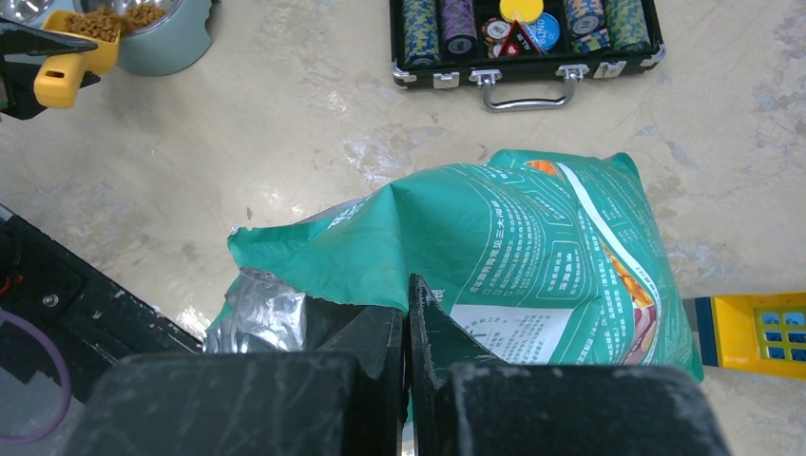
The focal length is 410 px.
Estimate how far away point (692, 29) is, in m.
0.49
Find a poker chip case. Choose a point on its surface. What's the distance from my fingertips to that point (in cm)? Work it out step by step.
Where the fingertips would meet: pixel (405, 307), depth: about 14.8 cm
Poker chip case: pixel (431, 24), depth: about 46.2 cm
Forward = object depth - fingertip depth = 46.2 - 14.8 = 31.4 cm
Right of the fingertips: about 2.6 cm
Down from the fingertips: about -26.2 cm
Straight-line distance = sqrt(forward^2 + right^2 + down^2) = sqrt(31.4^2 + 2.6^2 + (-26.2)^2) = 41.0 cm
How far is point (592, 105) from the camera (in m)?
0.47
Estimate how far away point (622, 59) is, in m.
0.44
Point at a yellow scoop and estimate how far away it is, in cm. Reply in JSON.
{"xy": [63, 70], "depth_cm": 32.7}
